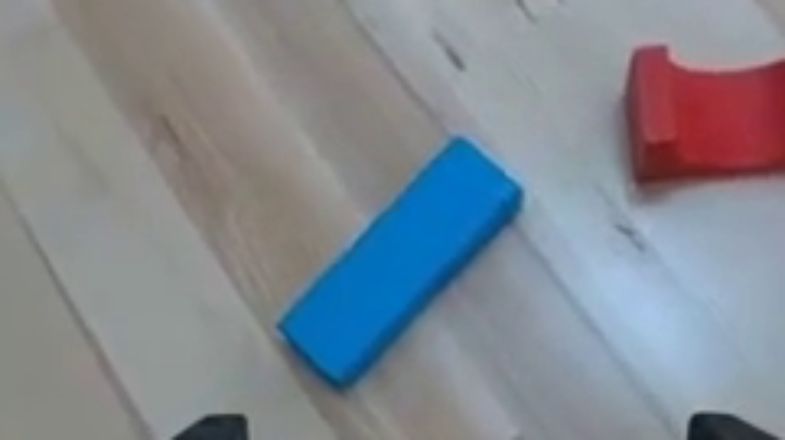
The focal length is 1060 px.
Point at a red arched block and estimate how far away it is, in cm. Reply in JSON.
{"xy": [780, 115], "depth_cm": 29.3}
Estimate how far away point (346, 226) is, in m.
0.32
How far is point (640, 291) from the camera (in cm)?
29.9
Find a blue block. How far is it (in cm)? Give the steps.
Position in the image: (425, 239)
Edge pixels: (307, 361), (497, 163)
Apparent span = sqrt((497 - 307)**2 + (361 - 163)**2) = 274 px
Physical span ~ 7.7 cm
Distance from the camera = focal length * physical span / apparent span = 1060 * 7.7 / 274 = 29.8 cm
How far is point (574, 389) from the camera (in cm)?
29.5
